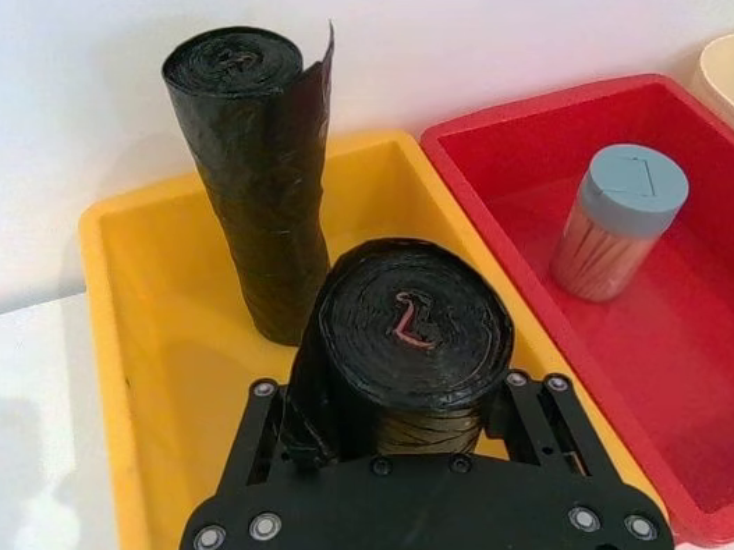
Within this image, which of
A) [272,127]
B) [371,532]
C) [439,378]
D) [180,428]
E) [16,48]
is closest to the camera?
[371,532]

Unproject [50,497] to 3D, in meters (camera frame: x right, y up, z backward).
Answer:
(-0.155, -0.110, -0.272)

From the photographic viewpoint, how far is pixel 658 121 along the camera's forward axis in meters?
0.376

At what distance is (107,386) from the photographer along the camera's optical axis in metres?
0.229

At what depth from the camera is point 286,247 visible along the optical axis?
250 mm

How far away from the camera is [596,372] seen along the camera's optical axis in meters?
0.231

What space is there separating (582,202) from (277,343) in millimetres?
190

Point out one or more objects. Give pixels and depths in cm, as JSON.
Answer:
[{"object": "garbage bag roll", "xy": [412, 329], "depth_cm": 13.7}]

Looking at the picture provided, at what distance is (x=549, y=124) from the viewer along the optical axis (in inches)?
14.02

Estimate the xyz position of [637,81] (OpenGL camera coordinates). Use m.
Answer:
(0.184, 0.132, -0.365)

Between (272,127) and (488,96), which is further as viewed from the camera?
(488,96)

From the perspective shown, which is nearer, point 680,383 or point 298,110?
point 298,110

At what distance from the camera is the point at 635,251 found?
29.9 centimetres

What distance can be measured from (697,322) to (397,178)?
208 mm

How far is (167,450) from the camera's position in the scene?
26.3cm

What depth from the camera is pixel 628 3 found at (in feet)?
1.067

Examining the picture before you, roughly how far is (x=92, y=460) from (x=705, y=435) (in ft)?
1.068

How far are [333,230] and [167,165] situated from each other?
10.7cm
